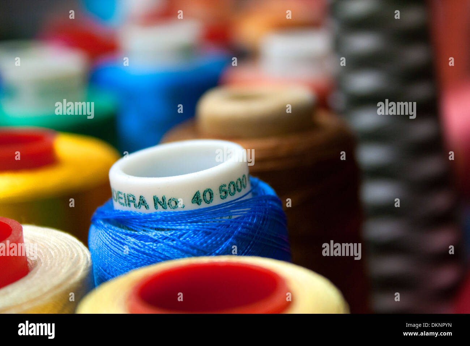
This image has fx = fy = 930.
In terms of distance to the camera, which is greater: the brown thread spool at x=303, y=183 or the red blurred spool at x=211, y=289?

The brown thread spool

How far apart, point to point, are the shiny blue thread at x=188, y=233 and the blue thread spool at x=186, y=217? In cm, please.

0.4cm

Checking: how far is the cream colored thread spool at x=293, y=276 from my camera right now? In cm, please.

22.2cm

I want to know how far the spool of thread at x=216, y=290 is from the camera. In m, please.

0.227m

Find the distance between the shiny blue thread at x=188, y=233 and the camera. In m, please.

0.248m

